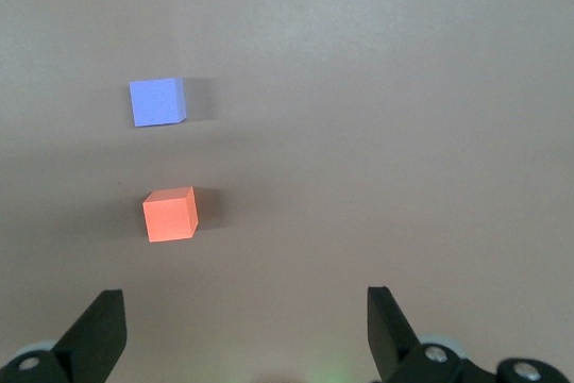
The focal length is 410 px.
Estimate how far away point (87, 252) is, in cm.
64.9
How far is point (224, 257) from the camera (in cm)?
65.5
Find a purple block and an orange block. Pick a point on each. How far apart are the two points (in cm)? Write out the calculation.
Purple block: pixel (158, 101), depth ≈ 55.0 cm
Orange block: pixel (170, 213), depth ≈ 57.7 cm
Gap in the image plane ≈ 15.4 cm
Depth gap = 57.7 - 55.0 = 2.7 cm
Distance = sqrt(gap in the image plane^2 + depth gap^2) = sqrt(15.4^2 + 2.7^2) = 15.6 cm
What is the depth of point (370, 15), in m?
0.588
